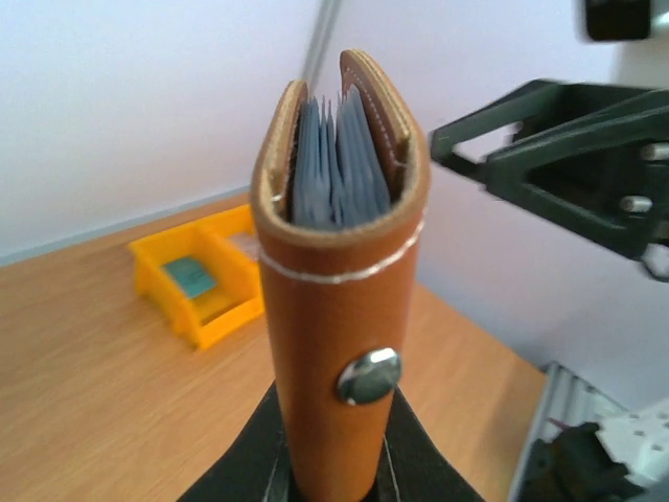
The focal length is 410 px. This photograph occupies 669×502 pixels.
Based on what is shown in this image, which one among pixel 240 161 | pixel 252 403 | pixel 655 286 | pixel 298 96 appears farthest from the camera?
pixel 240 161

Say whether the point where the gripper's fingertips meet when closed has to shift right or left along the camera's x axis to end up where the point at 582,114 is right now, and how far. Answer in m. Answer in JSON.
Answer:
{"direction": "right", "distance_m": 0.125}

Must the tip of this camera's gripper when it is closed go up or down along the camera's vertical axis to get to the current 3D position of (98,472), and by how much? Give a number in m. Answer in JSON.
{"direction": "down", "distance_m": 0.196}

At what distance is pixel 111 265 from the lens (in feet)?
2.068

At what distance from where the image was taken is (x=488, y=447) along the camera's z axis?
0.589 m

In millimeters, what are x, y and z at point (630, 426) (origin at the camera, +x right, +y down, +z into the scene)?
(328, 195, 444)

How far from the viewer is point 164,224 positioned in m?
0.749

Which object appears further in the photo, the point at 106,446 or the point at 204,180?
the point at 204,180

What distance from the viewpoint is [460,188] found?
2.529 feet

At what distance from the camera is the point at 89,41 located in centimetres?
51.7

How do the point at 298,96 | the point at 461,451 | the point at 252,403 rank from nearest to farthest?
the point at 298,96
the point at 252,403
the point at 461,451

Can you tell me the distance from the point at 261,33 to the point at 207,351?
0.553 metres

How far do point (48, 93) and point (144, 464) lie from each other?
0.464 meters

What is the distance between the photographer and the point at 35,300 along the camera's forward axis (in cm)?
54.3

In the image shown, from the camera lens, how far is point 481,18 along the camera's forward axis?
2.176 ft

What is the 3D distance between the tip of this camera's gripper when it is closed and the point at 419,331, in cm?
66.9

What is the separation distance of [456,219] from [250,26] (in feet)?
1.675

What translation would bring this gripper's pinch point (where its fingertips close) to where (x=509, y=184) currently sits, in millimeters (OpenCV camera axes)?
(71, -59, 67)

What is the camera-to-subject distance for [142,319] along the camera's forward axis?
1.882 feet

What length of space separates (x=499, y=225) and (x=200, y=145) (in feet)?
1.894

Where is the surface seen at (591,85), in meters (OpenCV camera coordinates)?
(0.126, -0.079, 0.197)

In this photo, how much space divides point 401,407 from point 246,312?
546mm

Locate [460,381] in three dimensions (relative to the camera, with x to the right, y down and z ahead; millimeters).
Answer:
(213, 220, 673)

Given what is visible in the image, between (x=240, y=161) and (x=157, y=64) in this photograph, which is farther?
(x=240, y=161)

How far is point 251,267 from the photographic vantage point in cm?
60.8

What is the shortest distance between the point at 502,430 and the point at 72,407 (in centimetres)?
58.5

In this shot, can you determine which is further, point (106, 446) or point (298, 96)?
point (106, 446)
